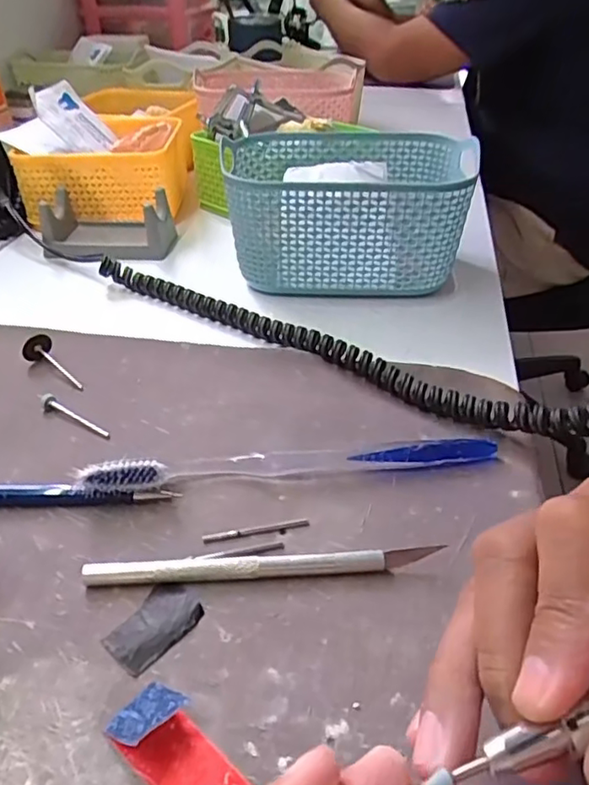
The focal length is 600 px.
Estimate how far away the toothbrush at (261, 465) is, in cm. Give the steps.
Edge pixels: (77, 478), (497, 452)
True size across the line of sight ≈ 19.2 cm
Size in pixels = sqrt((497 - 77)^2 + (478 - 452)^2) = 421 px
Depth = focal length * true size / size in pixels = 600 * 19.2 / 421 = 27.4 cm
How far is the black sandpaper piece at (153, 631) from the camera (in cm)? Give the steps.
Edge pixels: (118, 664), (190, 591)
True size across the line of sight ≈ 3.7 cm
Size in pixels = sqrt((190 - 118)^2 + (664 - 591)^2) = 103 px
Depth = focal length * true size / size in pixels = 600 * 3.7 / 103 = 21.6 cm
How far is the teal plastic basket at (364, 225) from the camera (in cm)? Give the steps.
Edge pixels: (221, 171), (479, 171)
True size across the line of sight ≈ 18.7 cm
Size in pixels = 479 - 221 = 258 px
Depth = focal length * true size / size in pixels = 600 * 18.7 / 258 = 43.5 cm
